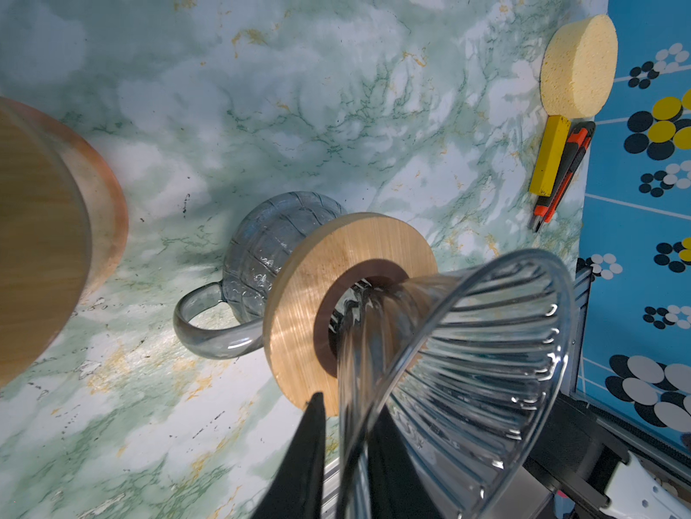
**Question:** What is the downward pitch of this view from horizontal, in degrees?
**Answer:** 55

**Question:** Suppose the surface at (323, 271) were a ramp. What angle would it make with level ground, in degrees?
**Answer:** 1

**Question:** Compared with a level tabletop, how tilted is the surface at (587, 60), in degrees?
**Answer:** 2

